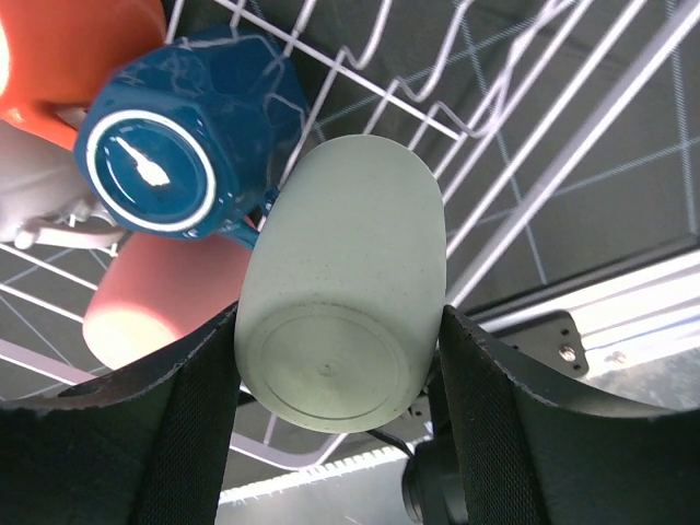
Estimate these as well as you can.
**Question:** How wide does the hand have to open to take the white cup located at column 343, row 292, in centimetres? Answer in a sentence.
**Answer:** The estimated width of the white cup located at column 343, row 292 is 5.7 centimetres.

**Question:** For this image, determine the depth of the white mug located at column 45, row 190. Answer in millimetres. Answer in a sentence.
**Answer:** In this image, the depth of the white mug located at column 45, row 190 is roughly 232 millimetres.

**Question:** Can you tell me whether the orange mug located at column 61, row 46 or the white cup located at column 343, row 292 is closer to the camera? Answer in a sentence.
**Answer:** For the orange mug located at column 61, row 46 versus the white cup located at column 343, row 292, closer to the camera is the white cup.

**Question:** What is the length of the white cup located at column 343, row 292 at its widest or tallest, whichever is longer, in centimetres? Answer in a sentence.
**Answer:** The length of the white cup located at column 343, row 292 is about 10.5 centimetres.

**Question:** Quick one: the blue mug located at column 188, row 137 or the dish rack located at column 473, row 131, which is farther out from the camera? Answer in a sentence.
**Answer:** In this photo, of the dish rack located at column 473, row 131 and the blue mug located at column 188, row 137, the more distant one is the dish rack.

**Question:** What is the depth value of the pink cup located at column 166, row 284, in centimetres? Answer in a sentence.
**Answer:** From where the picture was taken, the pink cup located at column 166, row 284 is about 21.0 centimetres away.

